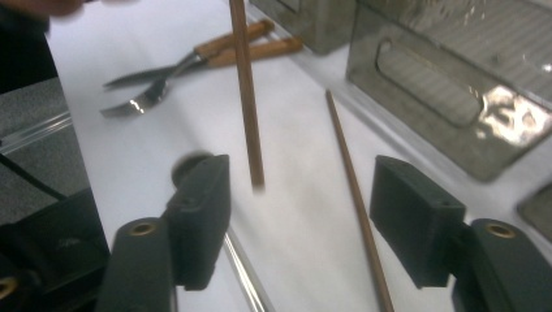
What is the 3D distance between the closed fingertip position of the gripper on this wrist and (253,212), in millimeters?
99

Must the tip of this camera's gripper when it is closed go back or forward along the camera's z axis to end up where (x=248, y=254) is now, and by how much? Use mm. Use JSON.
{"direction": "forward", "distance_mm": 74}

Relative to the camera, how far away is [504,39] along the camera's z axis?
0.944ft

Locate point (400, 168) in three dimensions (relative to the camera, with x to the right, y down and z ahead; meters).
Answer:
(0.039, 0.004, 0.088)

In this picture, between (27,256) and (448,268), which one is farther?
(27,256)

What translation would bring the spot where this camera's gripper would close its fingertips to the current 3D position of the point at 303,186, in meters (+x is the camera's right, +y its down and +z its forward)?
(0.012, 0.016, 0.099)

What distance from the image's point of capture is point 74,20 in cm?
35.4

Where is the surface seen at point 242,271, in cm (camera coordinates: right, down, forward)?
(-2.1, 7.4, 18.0)

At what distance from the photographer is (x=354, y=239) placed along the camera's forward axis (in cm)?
18.8

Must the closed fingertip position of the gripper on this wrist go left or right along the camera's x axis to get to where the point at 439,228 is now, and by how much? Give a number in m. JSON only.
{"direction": "right", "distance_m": 0.031}

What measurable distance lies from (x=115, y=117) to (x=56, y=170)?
1.016 meters

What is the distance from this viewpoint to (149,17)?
352mm

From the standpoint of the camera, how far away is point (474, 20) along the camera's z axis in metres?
0.309

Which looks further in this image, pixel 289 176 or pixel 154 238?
pixel 289 176

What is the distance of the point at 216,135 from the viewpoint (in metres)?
0.243

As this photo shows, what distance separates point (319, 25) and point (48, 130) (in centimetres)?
129.6

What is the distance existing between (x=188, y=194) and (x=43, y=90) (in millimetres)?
1587

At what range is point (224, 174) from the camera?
9.2 cm

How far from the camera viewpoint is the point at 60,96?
1226mm

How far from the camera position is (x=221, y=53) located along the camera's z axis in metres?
0.290

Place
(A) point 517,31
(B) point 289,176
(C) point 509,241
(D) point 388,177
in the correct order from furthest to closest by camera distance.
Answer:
(A) point 517,31
(B) point 289,176
(D) point 388,177
(C) point 509,241

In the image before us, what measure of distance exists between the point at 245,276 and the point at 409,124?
0.563 feet

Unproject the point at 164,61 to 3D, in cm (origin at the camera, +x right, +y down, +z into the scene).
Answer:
(-11.9, -10.1, 30.2)

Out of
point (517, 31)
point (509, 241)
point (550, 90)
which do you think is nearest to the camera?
point (509, 241)

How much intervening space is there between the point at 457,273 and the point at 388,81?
0.610ft

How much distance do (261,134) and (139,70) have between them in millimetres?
158

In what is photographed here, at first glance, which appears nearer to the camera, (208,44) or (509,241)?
(509,241)
